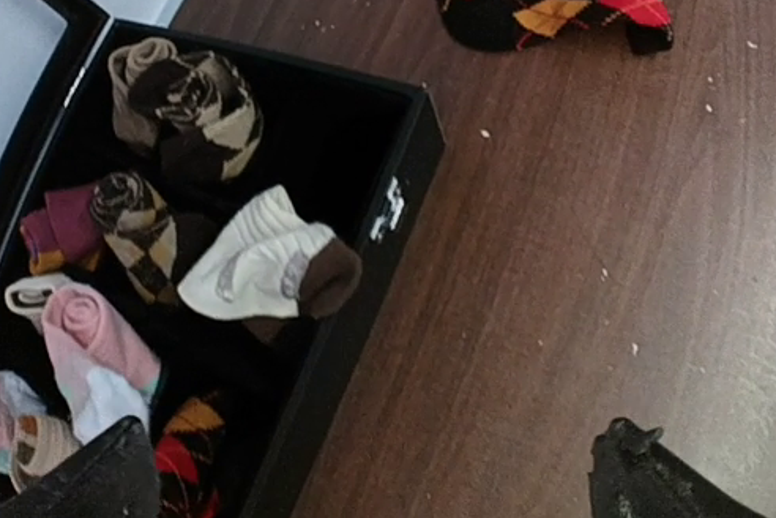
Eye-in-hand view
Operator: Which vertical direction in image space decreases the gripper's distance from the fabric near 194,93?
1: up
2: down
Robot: 1
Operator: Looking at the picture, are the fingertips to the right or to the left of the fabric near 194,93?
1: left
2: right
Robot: 2
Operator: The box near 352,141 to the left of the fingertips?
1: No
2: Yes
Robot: 2
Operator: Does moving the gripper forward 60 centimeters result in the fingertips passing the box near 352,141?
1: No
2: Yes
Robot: 2
